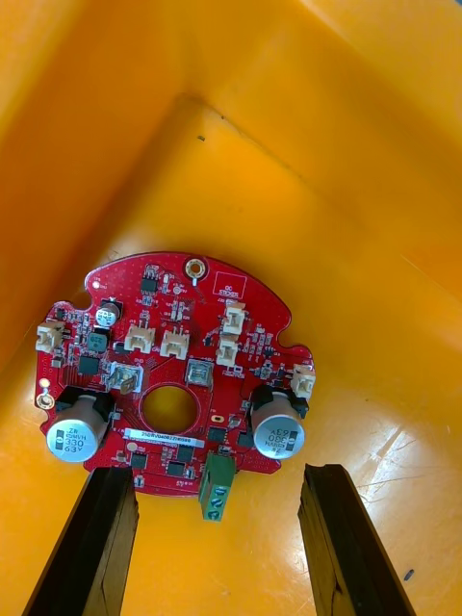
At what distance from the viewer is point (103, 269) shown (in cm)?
11.5

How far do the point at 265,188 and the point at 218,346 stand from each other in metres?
0.055

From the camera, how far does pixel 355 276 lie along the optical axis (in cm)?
13.2

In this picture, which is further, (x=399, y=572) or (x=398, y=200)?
(x=399, y=572)

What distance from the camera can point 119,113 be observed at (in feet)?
0.310

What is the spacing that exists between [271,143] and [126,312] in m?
0.070

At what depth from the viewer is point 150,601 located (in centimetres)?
14.6

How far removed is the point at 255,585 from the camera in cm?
14.7

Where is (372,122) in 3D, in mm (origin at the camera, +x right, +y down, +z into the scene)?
(31, -37, 78)

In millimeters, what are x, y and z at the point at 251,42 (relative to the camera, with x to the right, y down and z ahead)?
(6, -54, 79)

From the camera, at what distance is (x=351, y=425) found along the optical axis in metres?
0.140

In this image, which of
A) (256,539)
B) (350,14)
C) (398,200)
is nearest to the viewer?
(350,14)

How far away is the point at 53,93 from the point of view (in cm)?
7.0

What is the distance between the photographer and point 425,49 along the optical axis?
0.061 metres

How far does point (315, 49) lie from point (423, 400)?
4.89 inches

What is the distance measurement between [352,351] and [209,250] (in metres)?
0.063

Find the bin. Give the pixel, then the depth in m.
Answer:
(319,173), 0.115 m

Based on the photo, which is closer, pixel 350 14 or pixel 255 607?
pixel 350 14
